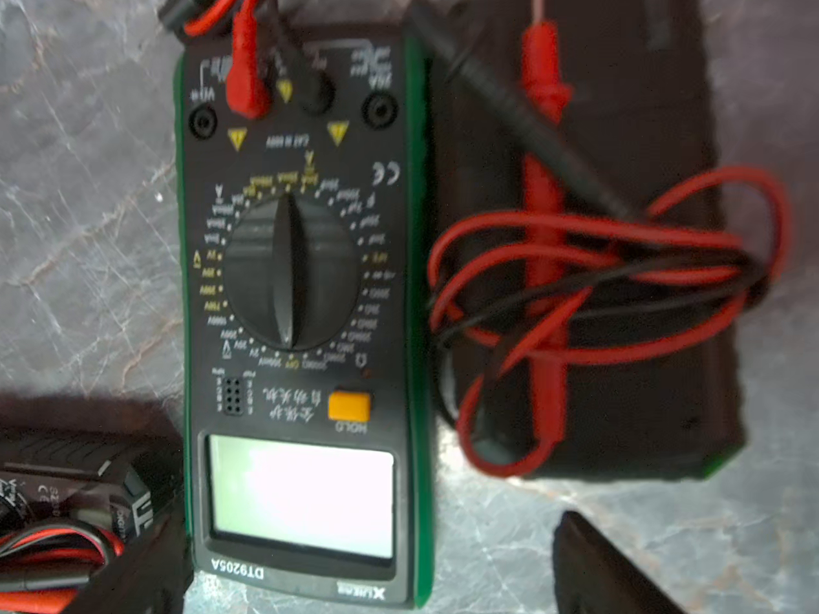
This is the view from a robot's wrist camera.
Looking at the image, does the green multimeter at <300, 289> sit to the right of the end effector? Answer yes or no.
=> No.
how far ahead of the gripper tips is the green multimeter at <300, 289> along its axis
Use cm.
=> Looks like 5.6 centimetres.
What vertical offset, in the gripper frame, lies between the green multimeter at <300, 289> and the gripper's approach axis? Use cm.
=> 3.0 centimetres up in the tool frame.
